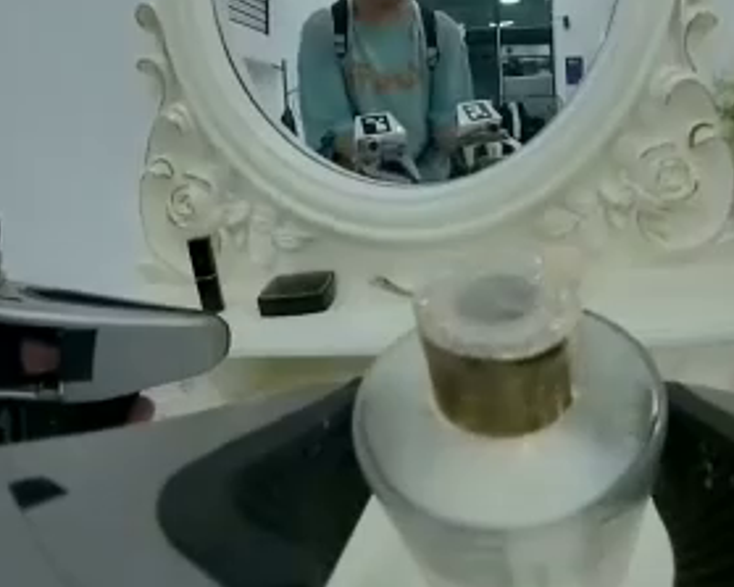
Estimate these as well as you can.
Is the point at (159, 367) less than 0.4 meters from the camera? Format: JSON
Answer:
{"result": true}
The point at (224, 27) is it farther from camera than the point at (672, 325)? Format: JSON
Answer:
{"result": true}
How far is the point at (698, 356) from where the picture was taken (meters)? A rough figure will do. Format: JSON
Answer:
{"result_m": 0.24}
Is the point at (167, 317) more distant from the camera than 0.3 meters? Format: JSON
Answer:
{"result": false}
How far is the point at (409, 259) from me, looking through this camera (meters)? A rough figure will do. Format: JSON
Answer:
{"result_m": 0.40}
